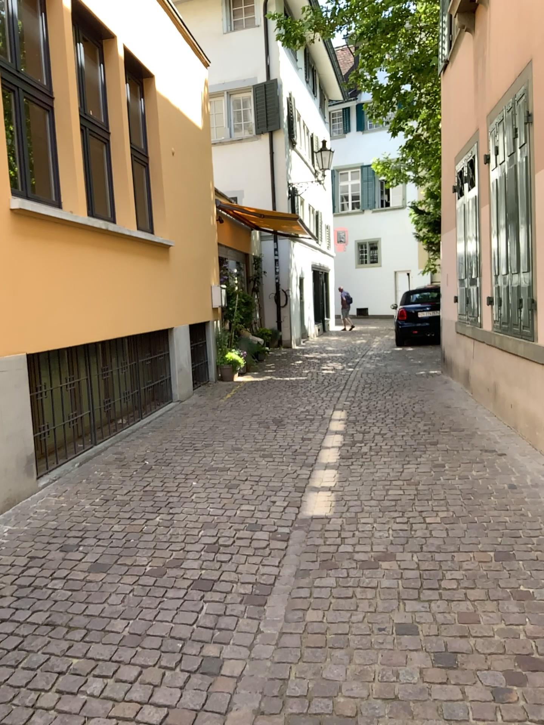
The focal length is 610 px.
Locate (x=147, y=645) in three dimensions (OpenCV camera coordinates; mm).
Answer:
(-515, 1168, 2486)

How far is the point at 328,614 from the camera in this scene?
2670mm

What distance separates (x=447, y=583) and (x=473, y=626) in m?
0.36

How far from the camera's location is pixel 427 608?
2646mm

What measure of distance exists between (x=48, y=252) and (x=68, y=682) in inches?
125

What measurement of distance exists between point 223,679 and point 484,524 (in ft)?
6.15

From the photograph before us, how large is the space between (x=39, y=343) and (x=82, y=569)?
194cm

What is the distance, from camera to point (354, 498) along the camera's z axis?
4.09 metres

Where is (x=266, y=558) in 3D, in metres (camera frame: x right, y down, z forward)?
(-0.04, 1.06, 3.27)

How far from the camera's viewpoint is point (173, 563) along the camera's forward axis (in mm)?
3219

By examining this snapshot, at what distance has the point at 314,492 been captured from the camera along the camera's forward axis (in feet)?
13.9

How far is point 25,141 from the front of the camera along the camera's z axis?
4.30m

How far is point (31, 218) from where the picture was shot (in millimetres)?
4410

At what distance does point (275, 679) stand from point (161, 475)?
2.57 meters

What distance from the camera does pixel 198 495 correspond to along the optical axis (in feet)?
13.9

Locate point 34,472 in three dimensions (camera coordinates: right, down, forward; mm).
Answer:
(-1732, 816, 4402)

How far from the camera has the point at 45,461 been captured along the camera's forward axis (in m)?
4.84
